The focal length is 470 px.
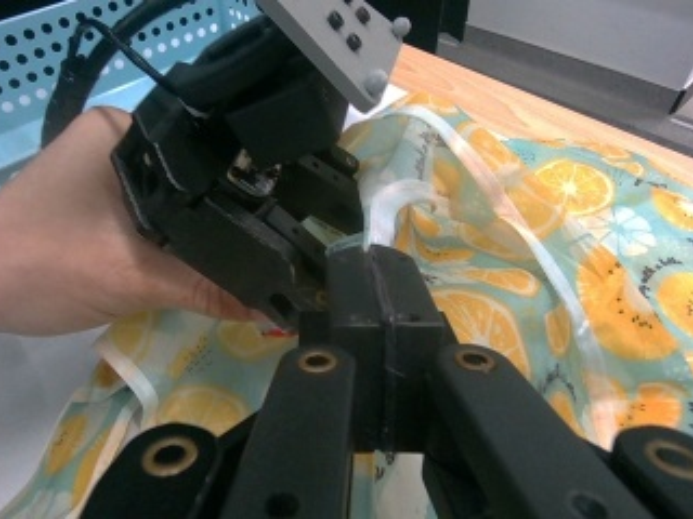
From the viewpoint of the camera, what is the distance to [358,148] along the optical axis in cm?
20.6

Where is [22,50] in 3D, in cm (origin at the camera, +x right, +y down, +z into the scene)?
(-27.3, -17.6, 38.0)

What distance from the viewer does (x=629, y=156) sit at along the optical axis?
0.336m

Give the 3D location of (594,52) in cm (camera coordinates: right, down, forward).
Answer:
(78.6, -65.9, 152.6)

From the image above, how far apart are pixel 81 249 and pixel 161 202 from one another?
50 millimetres

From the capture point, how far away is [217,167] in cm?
14.0

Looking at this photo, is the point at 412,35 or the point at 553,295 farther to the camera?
the point at 412,35

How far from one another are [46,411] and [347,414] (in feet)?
0.786

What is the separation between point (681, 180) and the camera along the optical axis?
0.354 meters

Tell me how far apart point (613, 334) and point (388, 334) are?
16.0 cm

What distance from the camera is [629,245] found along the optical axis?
28.1cm

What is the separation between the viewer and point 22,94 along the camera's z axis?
39.5 cm

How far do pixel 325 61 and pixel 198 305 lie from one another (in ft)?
0.336

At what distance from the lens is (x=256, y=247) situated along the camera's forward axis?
144 mm

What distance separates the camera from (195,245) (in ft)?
0.466

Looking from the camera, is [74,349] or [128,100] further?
[128,100]

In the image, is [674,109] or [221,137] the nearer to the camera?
[221,137]
